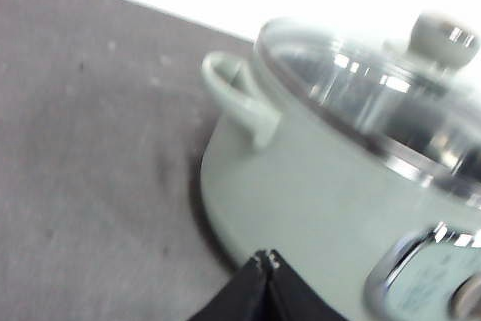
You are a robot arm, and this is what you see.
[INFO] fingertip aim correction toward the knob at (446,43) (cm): right by 11.6 / up by 4.7
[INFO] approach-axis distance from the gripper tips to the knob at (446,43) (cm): 18.9
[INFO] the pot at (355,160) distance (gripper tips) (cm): 12.0
